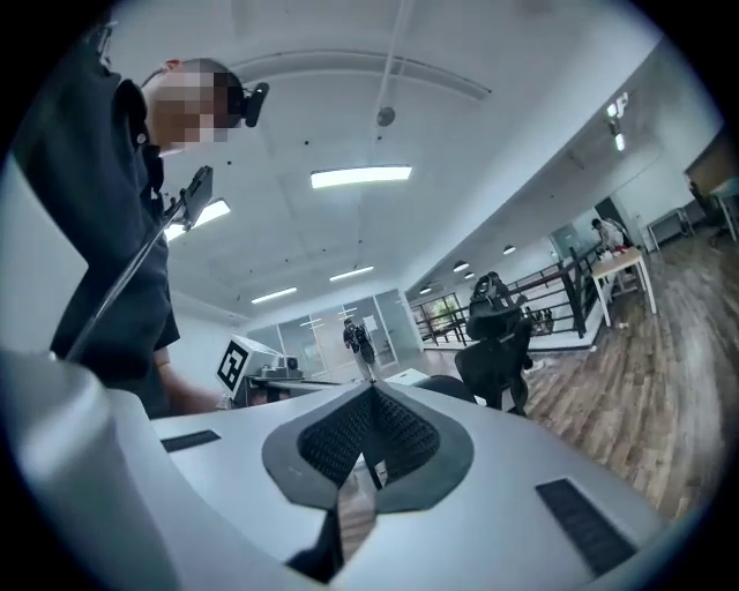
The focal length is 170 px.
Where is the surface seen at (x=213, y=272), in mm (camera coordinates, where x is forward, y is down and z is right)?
(3232, -517, -3735)

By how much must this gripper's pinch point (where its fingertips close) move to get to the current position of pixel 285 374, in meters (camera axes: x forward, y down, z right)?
(0.095, 0.050, -0.106)

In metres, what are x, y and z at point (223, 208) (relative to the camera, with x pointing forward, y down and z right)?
(1.349, -0.884, -1.521)

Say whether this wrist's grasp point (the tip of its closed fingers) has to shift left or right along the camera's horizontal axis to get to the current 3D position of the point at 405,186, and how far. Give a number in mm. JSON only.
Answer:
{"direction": "right", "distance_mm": 625}

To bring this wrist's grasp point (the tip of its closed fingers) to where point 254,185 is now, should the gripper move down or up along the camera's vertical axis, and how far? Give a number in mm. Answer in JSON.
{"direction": "up", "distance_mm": 1636}

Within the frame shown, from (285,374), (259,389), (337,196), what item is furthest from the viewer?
(337,196)

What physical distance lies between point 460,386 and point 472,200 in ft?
9.953

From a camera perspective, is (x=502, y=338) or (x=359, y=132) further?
(x=359, y=132)

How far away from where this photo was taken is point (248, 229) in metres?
2.662

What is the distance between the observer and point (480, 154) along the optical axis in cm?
203.2

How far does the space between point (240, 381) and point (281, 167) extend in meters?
2.802

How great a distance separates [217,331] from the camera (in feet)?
12.128

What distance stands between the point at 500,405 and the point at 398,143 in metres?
3.197

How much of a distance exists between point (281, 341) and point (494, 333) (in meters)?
5.256

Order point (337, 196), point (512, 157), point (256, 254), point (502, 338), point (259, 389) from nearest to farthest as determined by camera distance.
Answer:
point (259, 389) → point (502, 338) → point (512, 157) → point (337, 196) → point (256, 254)

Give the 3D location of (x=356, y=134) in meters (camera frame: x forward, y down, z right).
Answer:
(1.840, -2.145, -0.222)

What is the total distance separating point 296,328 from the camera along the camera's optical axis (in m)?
4.843

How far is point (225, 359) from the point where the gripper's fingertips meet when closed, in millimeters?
193

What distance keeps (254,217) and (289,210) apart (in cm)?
61.2

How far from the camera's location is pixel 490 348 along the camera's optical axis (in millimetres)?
746

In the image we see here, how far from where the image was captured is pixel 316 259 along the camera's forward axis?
4.333 meters

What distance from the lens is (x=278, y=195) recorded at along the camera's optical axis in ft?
7.652

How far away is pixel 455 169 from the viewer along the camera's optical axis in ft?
8.437

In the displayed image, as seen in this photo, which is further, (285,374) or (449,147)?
(449,147)

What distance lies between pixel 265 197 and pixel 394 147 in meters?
2.117

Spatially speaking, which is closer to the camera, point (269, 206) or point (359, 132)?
point (359, 132)

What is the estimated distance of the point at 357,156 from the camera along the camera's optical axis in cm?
216.8
